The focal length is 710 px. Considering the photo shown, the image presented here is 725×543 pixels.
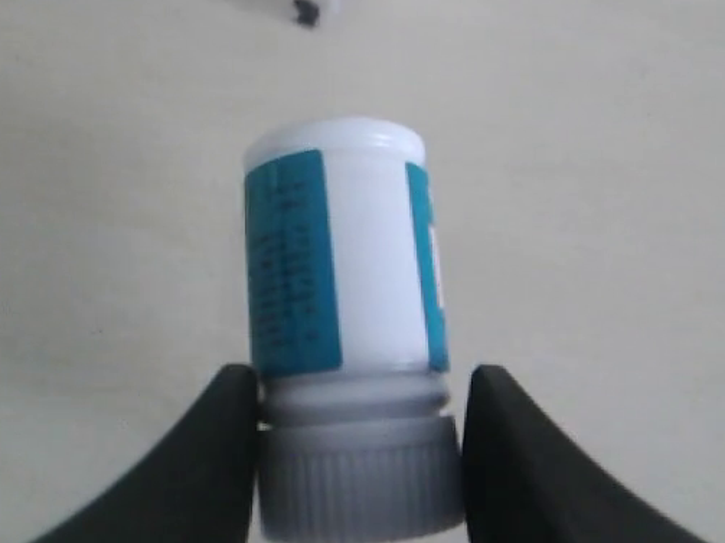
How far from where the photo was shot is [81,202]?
0.194 metres

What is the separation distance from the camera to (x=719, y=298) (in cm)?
19.0

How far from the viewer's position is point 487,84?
0.665 feet

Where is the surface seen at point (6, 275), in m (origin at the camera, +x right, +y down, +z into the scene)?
(-0.093, 0.001, 0.189)

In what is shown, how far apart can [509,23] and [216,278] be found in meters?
0.113

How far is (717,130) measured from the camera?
0.200 m

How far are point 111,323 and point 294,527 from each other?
0.104 metres

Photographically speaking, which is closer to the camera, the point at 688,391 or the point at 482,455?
the point at 482,455

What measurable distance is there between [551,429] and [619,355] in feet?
0.324

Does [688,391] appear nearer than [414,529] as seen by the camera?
No

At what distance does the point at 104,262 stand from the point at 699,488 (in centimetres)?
16.2

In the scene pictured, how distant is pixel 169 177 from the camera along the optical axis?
0.642 ft

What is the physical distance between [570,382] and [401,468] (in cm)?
9.5

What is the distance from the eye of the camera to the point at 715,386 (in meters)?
0.185

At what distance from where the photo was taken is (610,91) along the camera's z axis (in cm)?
20.2

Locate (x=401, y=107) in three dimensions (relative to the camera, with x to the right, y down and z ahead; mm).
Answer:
(11, -47, 201)

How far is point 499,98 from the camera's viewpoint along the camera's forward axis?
0.662 ft

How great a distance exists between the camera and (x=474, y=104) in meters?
0.201

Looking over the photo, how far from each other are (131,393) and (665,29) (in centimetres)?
18.1

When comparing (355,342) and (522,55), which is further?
(522,55)

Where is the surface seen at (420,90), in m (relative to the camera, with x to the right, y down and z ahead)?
(0.017, -0.052, 0.202)
